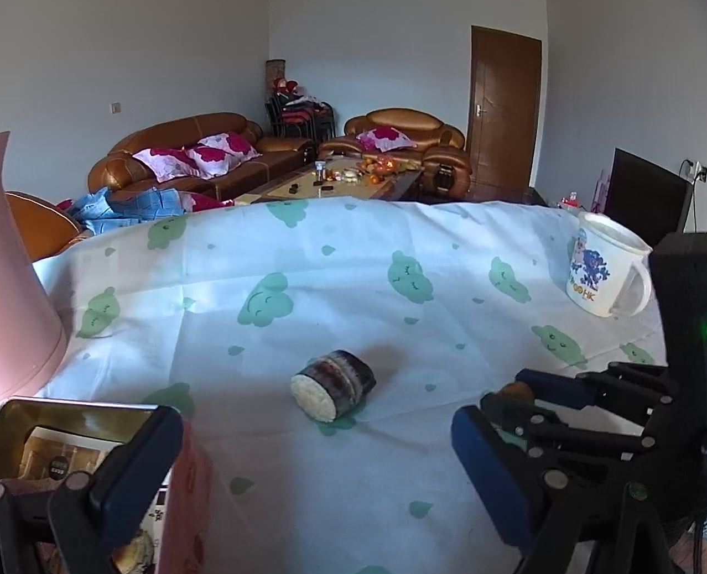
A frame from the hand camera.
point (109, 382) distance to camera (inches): 8
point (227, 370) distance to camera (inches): 9
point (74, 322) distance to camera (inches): 10
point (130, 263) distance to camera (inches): 11
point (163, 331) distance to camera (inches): 10
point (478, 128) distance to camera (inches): 144
